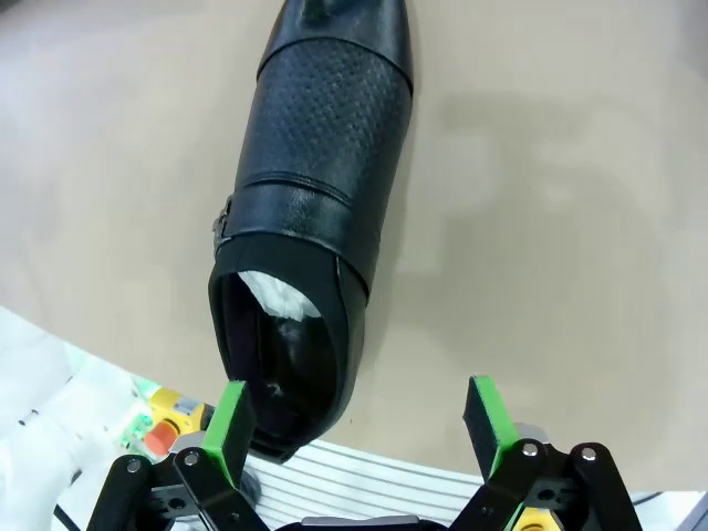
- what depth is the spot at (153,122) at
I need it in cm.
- 24.7 cm
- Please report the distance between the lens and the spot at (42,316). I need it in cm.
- 36.0 cm
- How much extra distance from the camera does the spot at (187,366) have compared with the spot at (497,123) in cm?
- 11.6 cm
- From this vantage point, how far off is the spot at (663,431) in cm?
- 22.9 cm
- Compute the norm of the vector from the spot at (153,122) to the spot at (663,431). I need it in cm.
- 44.9 cm
